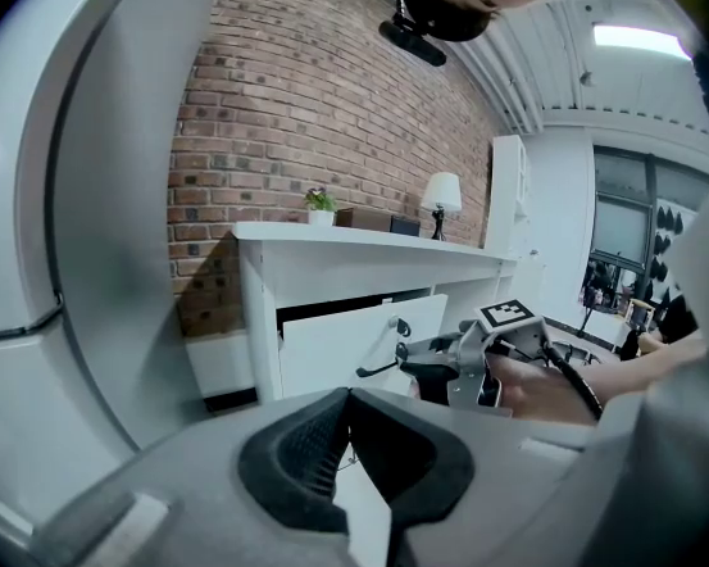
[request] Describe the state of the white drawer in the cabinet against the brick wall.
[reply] The drawer is pulled partly open.
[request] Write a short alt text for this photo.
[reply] A wrist-camera view of a gripper in front of a white cabinet by a brick wall, with a second gripper device at the cabinet's drawer.
[request] Estimate how far the plant at pixel 319,202 lies from the white desk at pixel 360,241 in the physical scene. Give it in m. Reply in plain English.
[reply] ~0.505m
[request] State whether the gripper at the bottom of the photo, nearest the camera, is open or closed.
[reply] Closed, or nearly so
